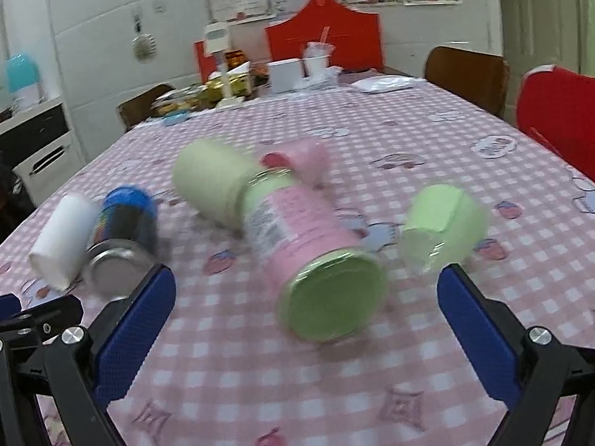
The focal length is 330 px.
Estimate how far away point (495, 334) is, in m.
0.071
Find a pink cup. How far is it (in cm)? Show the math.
Pixel: (305, 155)
Endpoints: (276, 145), (328, 168)
Apparent size = sqrt((328 - 276)^2 + (168 - 145)^2) = 57 px
Physical size: about 6.3 cm
Distance = focal length * physical size / apparent size = 330 * 6.3 / 57 = 36.5 cm
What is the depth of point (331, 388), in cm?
15.7
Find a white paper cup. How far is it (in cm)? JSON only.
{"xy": [56, 256], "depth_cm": 23.6}
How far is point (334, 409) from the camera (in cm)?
14.4
